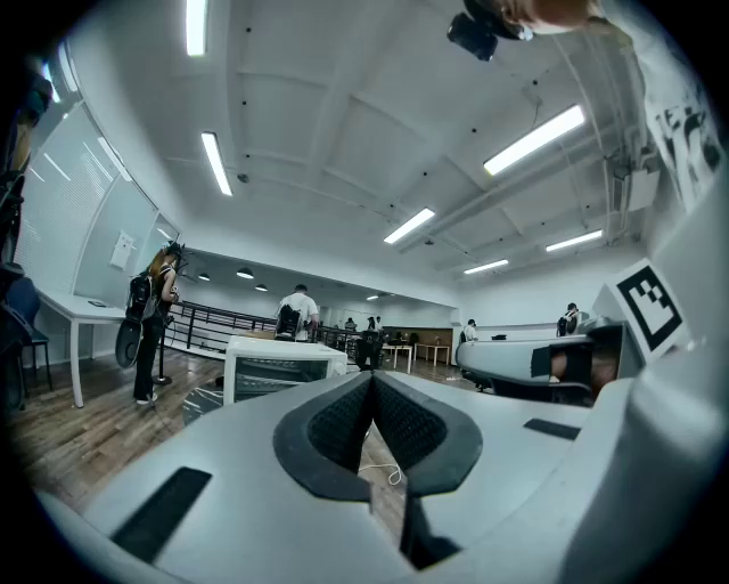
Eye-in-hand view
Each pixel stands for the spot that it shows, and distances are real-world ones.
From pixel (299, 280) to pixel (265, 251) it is 129.1 centimetres.
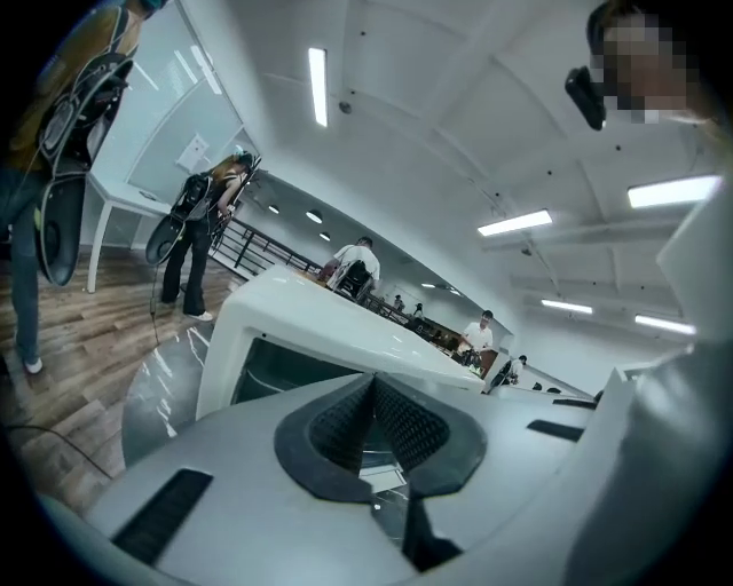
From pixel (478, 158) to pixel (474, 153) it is 9.6 centimetres.
